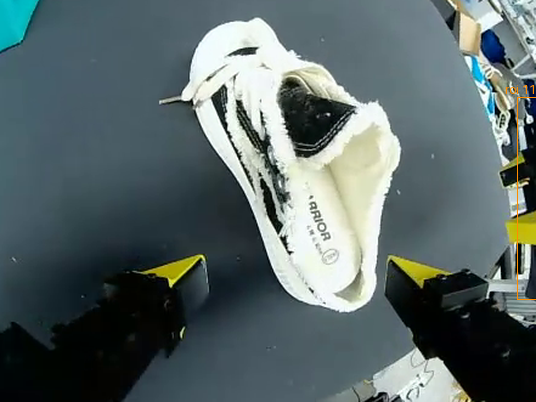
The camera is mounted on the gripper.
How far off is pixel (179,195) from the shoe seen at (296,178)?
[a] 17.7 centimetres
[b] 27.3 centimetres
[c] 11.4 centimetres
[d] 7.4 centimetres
[c] 11.4 centimetres
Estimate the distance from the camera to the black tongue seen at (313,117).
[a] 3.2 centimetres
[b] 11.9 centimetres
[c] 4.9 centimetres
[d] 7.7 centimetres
[b] 11.9 centimetres
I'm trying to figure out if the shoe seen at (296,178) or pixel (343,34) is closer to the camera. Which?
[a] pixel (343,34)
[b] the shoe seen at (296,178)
[b] the shoe seen at (296,178)
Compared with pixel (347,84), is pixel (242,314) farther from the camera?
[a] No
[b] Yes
[a] No
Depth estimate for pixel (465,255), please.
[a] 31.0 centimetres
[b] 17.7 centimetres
[a] 31.0 centimetres
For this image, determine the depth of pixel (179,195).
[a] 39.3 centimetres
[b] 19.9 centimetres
[b] 19.9 centimetres
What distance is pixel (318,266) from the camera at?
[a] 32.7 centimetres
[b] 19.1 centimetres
[b] 19.1 centimetres
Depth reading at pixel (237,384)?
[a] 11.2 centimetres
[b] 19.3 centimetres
[b] 19.3 centimetres
